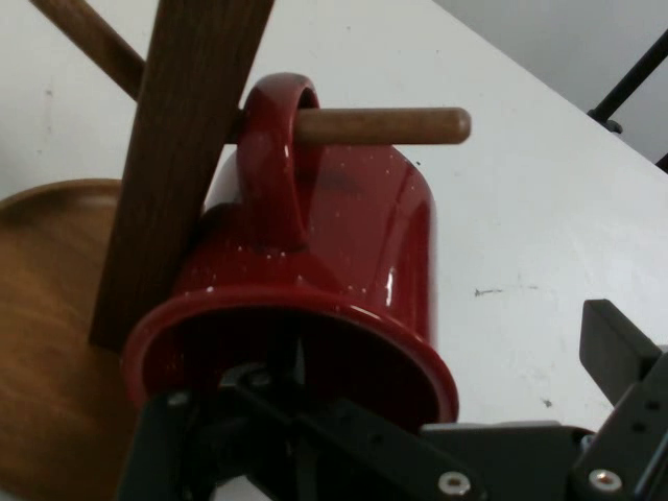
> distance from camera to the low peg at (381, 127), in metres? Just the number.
0.161
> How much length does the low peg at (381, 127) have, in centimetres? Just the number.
4.4
